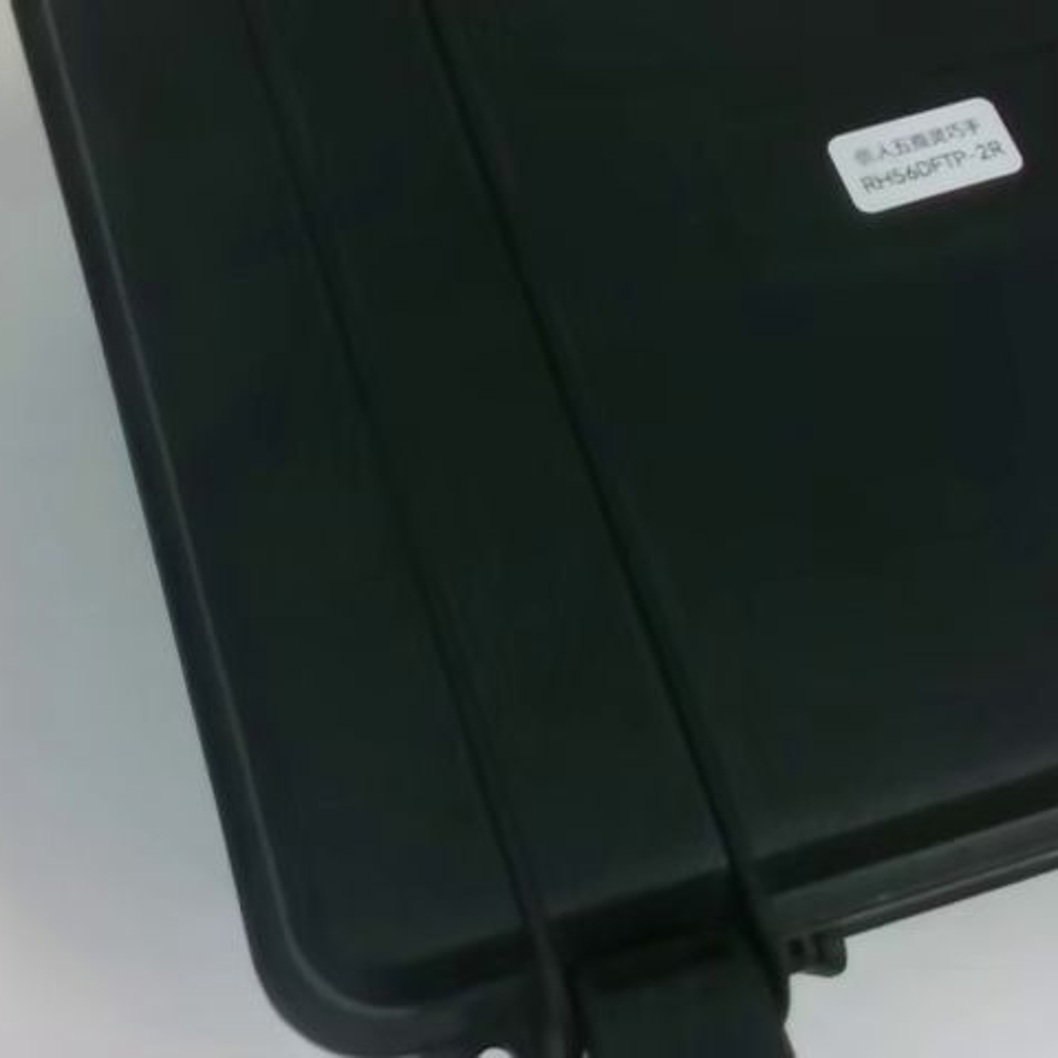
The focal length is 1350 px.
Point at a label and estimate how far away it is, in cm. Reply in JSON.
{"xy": [924, 166], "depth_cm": 21.4}
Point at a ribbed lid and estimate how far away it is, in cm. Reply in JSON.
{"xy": [611, 554], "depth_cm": 19.6}
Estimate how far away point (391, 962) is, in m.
0.182
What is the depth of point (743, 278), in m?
0.210
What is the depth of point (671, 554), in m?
0.195
